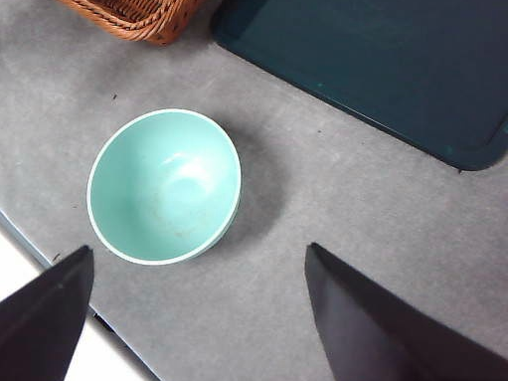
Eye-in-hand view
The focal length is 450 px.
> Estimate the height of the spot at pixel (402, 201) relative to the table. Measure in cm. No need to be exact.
around 0 cm
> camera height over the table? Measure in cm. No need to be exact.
around 35 cm
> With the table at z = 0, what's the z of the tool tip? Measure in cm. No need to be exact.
around 23 cm
